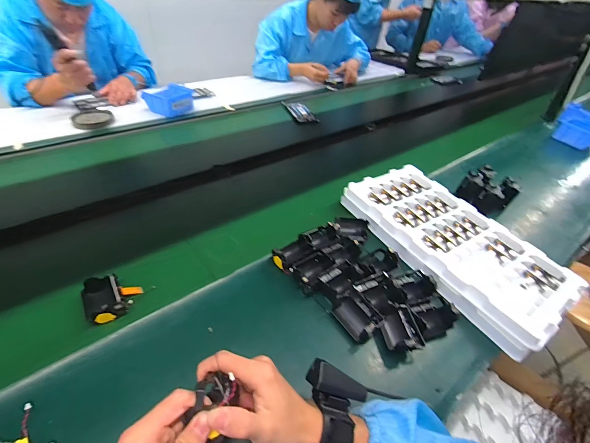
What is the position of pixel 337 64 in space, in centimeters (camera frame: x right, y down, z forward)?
(23.3, -87.5, 170.2)

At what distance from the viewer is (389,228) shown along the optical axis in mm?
633

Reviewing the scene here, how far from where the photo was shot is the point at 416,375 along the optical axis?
46.3 centimetres

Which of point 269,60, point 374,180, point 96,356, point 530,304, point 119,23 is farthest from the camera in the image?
point 269,60

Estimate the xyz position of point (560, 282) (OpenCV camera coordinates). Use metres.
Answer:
(0.481, 0.110, 0.571)

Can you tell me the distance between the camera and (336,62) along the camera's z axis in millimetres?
1692

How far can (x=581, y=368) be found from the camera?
123.4cm

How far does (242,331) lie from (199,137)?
75.8 centimetres

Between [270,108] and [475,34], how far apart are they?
1.933 m

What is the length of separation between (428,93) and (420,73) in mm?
123

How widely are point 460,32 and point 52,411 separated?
9.562 feet

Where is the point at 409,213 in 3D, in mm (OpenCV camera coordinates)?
(249, -18, 674)

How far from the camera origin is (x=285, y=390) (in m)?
0.318

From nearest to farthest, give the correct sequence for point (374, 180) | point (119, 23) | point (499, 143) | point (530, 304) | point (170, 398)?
point (170, 398), point (530, 304), point (374, 180), point (499, 143), point (119, 23)

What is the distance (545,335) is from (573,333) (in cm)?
114.2

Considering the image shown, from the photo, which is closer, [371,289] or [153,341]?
[153,341]

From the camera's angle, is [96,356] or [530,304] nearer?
[96,356]

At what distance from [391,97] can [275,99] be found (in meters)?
1.068

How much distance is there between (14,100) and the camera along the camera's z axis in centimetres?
94.1

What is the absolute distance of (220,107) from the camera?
3.568 ft

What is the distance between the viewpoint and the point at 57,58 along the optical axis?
82.3 cm

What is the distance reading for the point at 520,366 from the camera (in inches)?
34.78

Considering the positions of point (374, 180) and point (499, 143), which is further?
point (499, 143)
